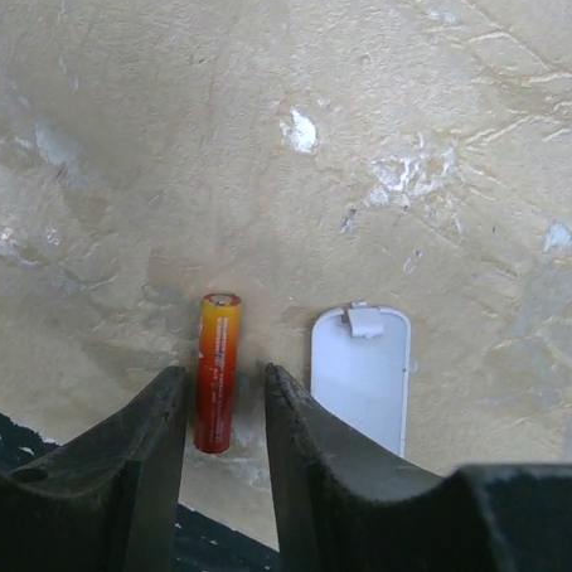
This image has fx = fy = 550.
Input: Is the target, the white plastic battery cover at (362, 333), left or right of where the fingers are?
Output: Right
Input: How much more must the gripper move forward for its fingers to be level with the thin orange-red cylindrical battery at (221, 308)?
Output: 1.0 centimeters
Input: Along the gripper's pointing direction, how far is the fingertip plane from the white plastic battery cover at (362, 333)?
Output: 0.6 centimeters
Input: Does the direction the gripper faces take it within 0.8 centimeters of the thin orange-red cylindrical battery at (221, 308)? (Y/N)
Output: N
